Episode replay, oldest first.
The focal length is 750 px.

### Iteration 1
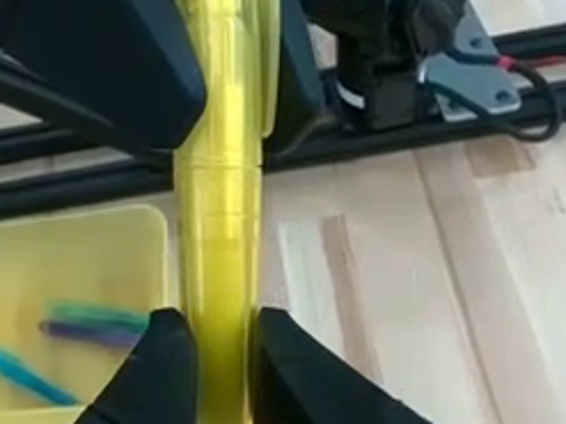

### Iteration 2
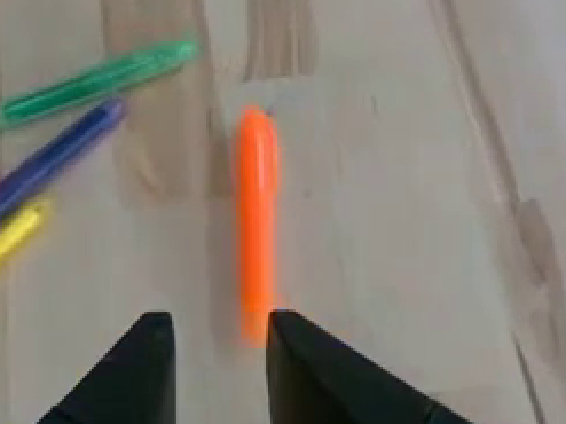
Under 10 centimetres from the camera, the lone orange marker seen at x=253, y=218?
no
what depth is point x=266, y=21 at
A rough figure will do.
31 centimetres
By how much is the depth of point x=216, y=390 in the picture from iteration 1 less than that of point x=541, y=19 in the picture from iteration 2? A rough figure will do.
22 centimetres
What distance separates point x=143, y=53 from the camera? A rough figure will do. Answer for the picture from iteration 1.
10 centimetres
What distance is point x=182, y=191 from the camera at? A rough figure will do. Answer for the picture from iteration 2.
28 centimetres
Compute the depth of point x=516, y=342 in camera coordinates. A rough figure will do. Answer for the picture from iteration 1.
44 centimetres
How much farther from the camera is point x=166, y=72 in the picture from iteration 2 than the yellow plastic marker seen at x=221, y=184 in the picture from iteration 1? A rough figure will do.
20 centimetres
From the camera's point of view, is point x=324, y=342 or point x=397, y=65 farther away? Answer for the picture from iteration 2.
point x=397, y=65
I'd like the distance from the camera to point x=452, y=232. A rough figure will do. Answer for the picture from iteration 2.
29 centimetres
